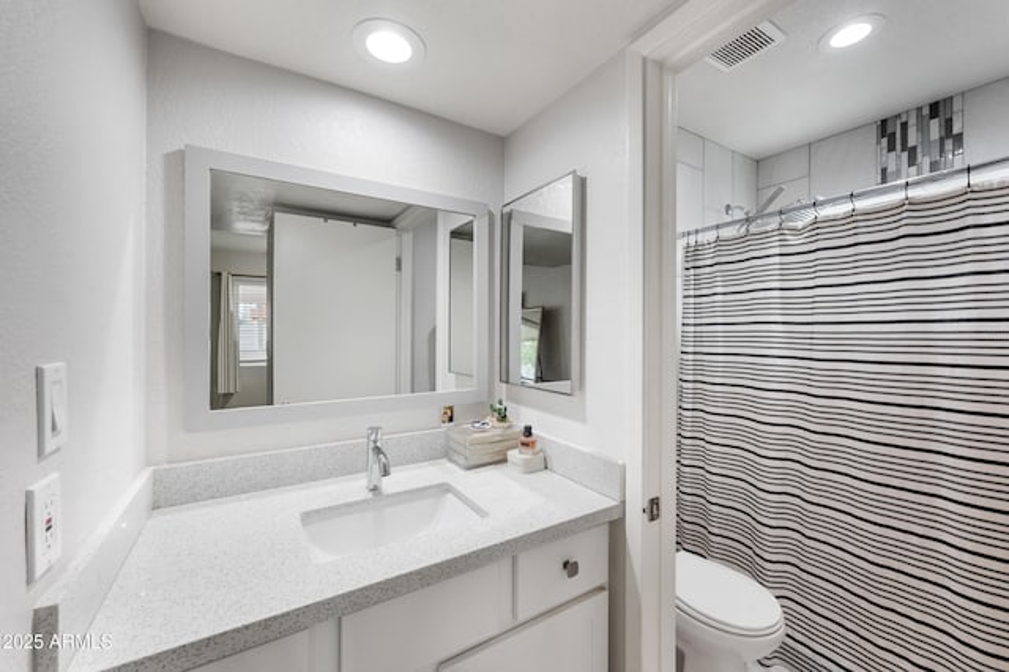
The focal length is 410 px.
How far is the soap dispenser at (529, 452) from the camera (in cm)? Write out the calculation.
Edge pixels: (526, 424), (526, 473)
Actual span ≈ 16.9 cm
Span in the image = 473 − 424 = 49 px
Distance = focal length × actual span / span in the image = 410 × 16.9 / 49 = 141.4 cm
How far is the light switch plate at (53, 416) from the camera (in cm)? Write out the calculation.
Edge pixels: (51, 362), (53, 454)
Actual span ≈ 13.3 cm
Span in the image = √((53 − 51)² + (454 − 362)²) = 92 px
Distance = focal length × actual span / span in the image = 410 × 13.3 / 92 = 59.3 cm
